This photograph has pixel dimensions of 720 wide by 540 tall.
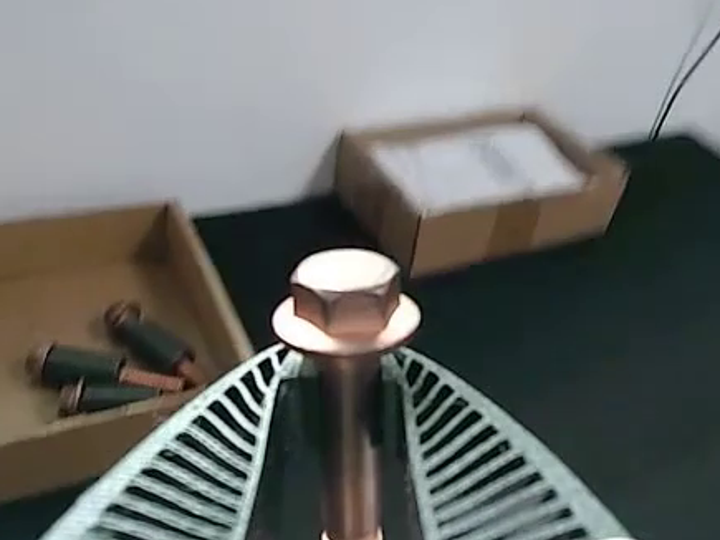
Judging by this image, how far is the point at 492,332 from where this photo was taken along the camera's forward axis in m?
0.47

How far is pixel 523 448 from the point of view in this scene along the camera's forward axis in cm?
9.6

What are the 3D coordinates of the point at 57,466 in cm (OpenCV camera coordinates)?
(-12.2, 7.9, 31.9)

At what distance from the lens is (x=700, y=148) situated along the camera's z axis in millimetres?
797

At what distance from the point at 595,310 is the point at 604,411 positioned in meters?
0.10

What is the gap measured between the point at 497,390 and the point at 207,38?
0.27 m

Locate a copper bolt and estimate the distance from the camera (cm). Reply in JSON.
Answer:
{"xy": [346, 421], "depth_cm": 12.4}

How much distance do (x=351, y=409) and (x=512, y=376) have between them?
0.34 meters

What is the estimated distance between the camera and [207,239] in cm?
50.7

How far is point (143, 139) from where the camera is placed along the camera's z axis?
1.515ft

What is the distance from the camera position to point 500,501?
90 millimetres

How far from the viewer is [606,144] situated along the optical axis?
0.69m

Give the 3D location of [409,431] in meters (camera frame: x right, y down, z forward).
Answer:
(0.007, 0.022, 0.105)

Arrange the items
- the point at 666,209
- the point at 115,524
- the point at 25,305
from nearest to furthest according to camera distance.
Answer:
the point at 115,524 → the point at 25,305 → the point at 666,209

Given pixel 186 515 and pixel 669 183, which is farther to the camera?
pixel 669 183

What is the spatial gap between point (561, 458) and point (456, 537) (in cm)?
33.1

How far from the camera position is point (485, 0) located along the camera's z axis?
0.52 metres

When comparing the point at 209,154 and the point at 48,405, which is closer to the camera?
the point at 48,405
